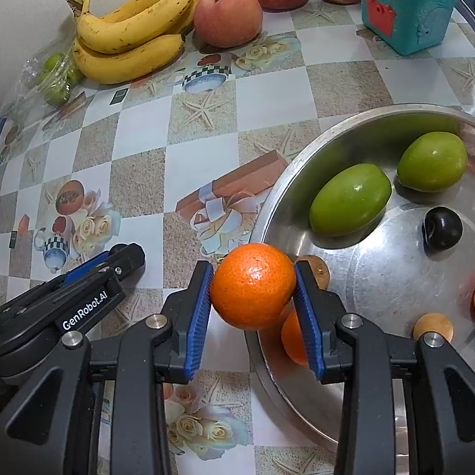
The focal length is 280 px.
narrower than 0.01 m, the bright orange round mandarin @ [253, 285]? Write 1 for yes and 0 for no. 0
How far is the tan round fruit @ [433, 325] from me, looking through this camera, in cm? About 12.5 cm.
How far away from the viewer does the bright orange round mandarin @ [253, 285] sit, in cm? About 9.5 cm from the camera.
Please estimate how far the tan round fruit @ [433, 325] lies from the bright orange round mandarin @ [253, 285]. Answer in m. Estimated: 0.118 m.
